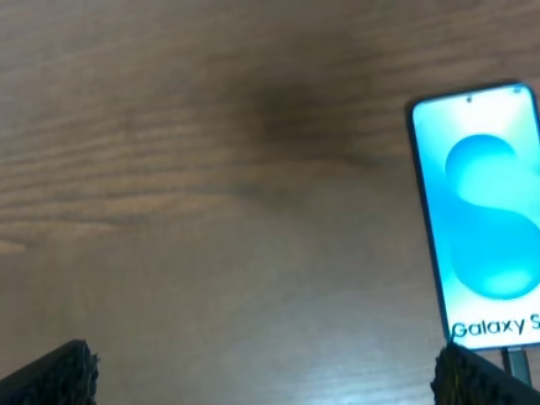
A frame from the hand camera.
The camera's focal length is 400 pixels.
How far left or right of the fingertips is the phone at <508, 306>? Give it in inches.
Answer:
right 5.6
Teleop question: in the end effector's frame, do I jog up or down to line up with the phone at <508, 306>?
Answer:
down
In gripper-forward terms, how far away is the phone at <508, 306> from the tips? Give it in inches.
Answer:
4.7
